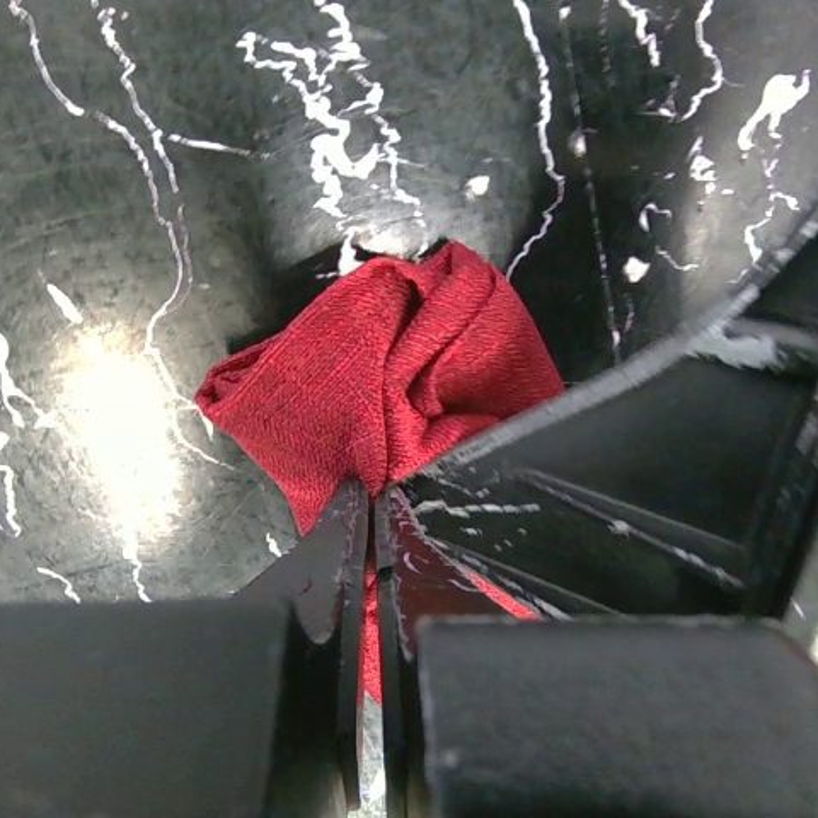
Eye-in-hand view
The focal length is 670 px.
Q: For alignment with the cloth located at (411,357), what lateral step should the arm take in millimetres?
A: 7 mm right
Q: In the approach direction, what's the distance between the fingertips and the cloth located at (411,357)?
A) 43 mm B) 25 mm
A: B) 25 mm
